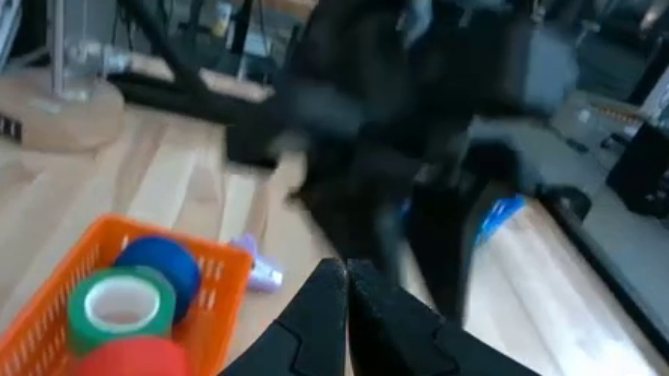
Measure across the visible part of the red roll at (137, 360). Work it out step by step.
True size ≈ 5.5 cm
Endpoints: (81, 360), (188, 360)
Size in the image = 188 - 81 = 107 px
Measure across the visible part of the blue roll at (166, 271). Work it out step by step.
True size ≈ 5.6 cm
Endpoints: (133, 241), (194, 297)
Size in the image = √((194 - 133)² + (297 - 241)²) = 83 px
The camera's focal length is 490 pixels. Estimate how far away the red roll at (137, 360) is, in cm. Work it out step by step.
Distance = focal length · true size / size in the image = 490 · 5.5 / 107 = 25.2 cm
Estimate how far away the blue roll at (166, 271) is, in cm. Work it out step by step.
Distance = focal length · true size / size in the image = 490 · 5.6 / 83 = 33.1 cm
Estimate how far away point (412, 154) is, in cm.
22.9
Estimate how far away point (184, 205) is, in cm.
48.0
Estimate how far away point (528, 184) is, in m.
0.275
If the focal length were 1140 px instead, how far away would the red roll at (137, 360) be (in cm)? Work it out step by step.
Distance = focal length · true size / size in the image = 1140 · 5.5 / 107 = 58.6 cm
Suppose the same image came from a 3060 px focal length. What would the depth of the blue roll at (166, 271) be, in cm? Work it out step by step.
Distance = focal length · true size / size in the image = 3060 · 5.6 / 83 = 206.5 cm
